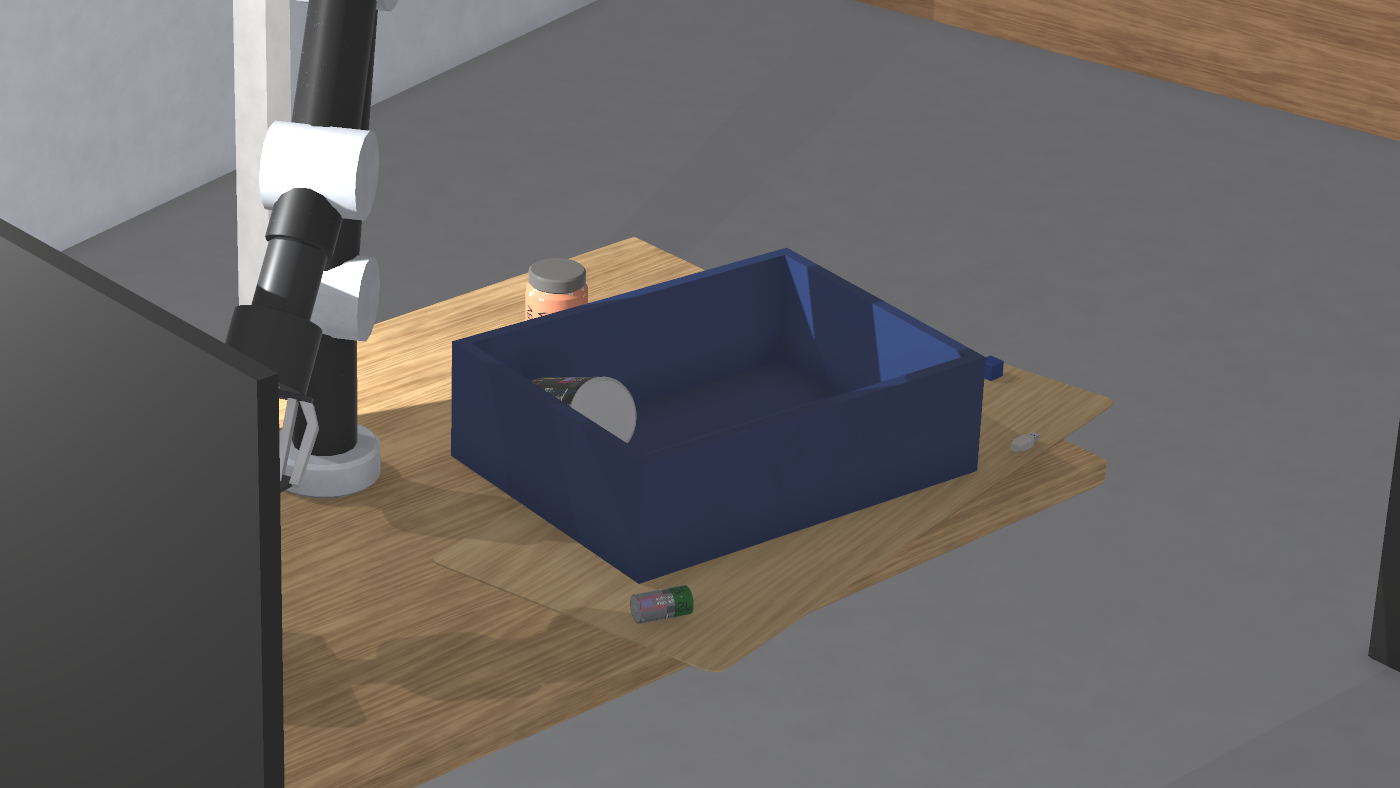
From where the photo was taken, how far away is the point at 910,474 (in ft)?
11.43

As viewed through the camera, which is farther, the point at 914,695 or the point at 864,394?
the point at 914,695

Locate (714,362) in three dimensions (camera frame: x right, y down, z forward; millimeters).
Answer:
(14, -31, 3680)

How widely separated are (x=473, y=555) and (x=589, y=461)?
0.14m

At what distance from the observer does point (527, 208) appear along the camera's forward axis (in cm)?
637.8

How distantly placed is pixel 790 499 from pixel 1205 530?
211.9 cm

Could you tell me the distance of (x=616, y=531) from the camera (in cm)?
332.7

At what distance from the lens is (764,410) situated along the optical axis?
3.63m

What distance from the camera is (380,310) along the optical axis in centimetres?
598.6

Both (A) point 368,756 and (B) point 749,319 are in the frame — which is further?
(B) point 749,319

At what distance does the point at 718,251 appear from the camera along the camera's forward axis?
20.488 feet

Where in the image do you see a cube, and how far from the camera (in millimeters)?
(993, 368), 3712 millimeters

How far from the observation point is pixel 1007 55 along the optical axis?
7.12 meters

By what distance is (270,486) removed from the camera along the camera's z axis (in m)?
2.81

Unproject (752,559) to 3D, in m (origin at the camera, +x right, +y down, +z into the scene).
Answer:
(0.047, 0.150, 3.367)

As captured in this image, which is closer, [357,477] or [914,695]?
[357,477]

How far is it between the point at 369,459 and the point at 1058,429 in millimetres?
679

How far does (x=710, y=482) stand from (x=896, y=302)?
278.8cm

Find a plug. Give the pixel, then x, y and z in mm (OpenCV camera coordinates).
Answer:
(1024, 442), at (312, 47, 3575)
